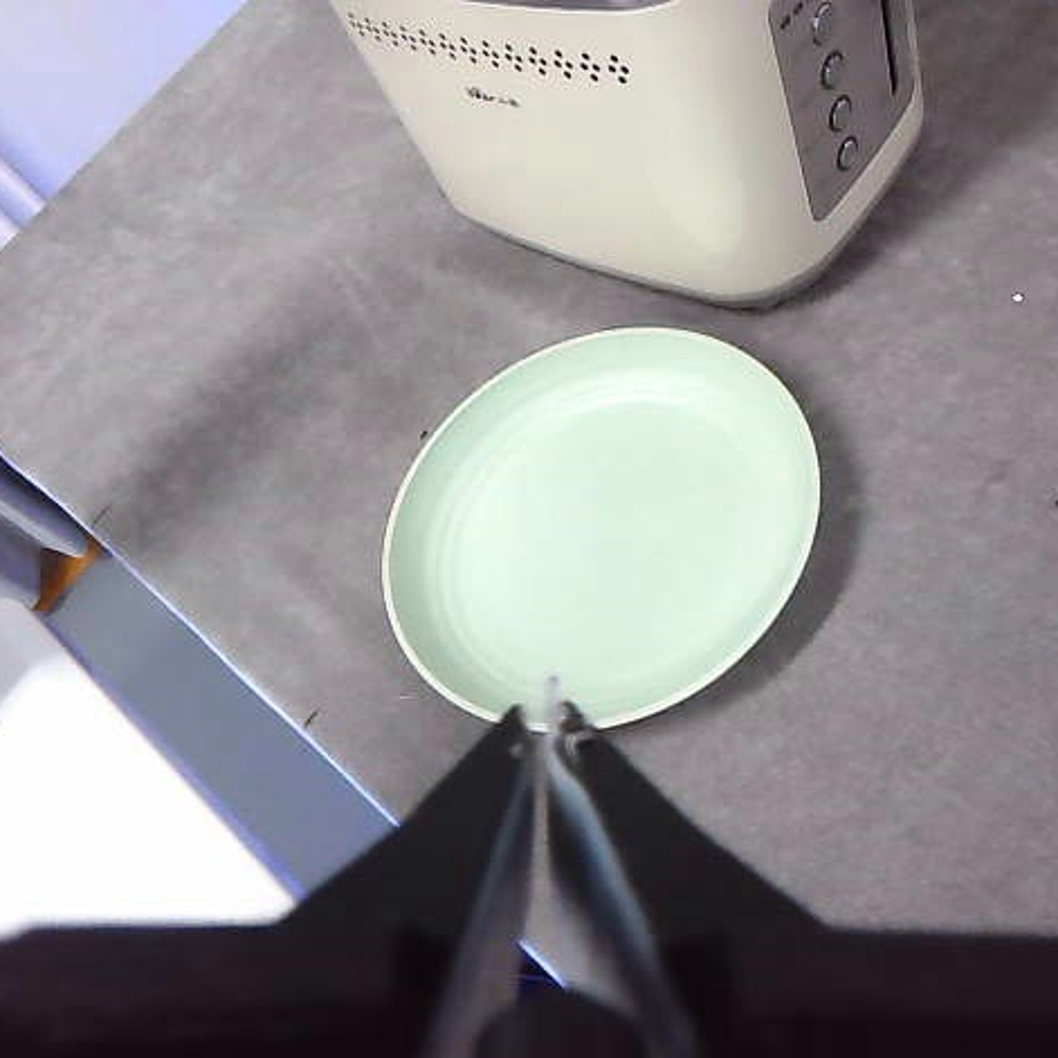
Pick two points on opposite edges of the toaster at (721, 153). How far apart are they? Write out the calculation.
Physical size: about 24.0 cm
Edges: (421, 153), (908, 153)
Apparent size = 908 - 421 = 487 px
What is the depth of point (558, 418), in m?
0.493
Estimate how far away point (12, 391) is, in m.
0.697
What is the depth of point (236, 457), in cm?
57.9
